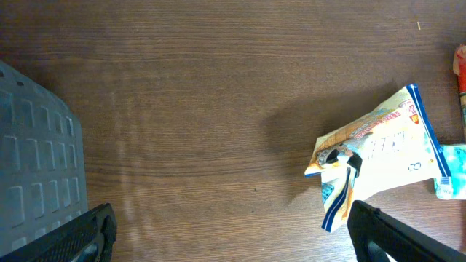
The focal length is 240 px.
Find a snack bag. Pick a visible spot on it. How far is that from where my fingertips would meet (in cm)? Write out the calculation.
Where the fingertips would meet: pixel (231, 215), depth ≈ 9.5 cm
Snack bag: pixel (379, 155), depth ≈ 29.8 cm
Forward = object depth − fingertip depth = 29.8 − 9.5 = 20.3 cm
Right of the fingertips ≈ 18.6 cm
Down from the fingertips ≈ -0.3 cm
Straight-line distance = √(forward² + right² + down²) = √(20.3² + 18.6² + (-0.3)²) = 27.5 cm
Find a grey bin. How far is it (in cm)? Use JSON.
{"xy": [42, 177], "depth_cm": 21.3}
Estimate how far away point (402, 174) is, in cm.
31.4
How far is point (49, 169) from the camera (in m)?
0.225
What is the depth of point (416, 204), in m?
0.340
